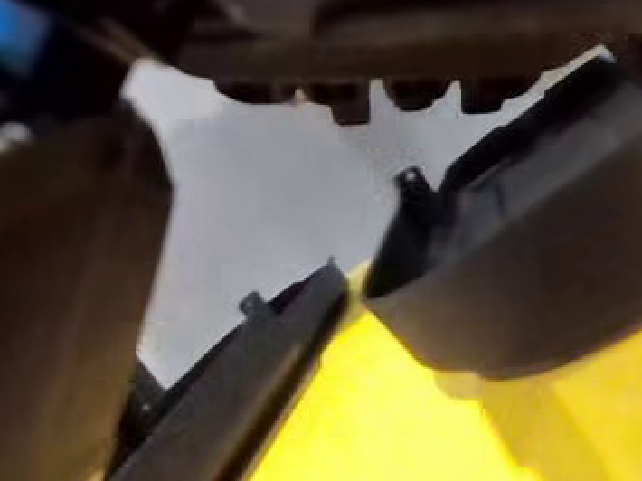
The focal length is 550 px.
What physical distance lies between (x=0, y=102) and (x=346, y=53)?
0.038 m

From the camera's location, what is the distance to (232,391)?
0.259m

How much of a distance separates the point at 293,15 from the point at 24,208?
0.033 m

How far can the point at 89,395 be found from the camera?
57 mm

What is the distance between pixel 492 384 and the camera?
15.4 centimetres

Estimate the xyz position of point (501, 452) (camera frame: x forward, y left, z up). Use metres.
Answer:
(0.134, -0.043, -0.050)

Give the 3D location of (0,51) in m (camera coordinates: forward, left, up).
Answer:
(0.050, 0.030, 0.018)

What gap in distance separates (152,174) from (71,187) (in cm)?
1.1

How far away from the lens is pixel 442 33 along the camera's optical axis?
6.0cm

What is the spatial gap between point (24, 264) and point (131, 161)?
1.4 centimetres

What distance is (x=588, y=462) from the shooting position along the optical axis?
113 millimetres

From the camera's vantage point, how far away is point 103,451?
6.4 cm

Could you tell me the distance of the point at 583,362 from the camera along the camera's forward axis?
0.128 metres

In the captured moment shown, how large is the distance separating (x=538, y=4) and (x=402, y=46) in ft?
0.052

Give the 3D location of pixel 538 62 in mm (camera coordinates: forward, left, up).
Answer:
(67, -27, 22)

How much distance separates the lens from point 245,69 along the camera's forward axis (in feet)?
0.228

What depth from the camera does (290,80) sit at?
0.241 ft

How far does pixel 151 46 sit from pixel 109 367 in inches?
1.38
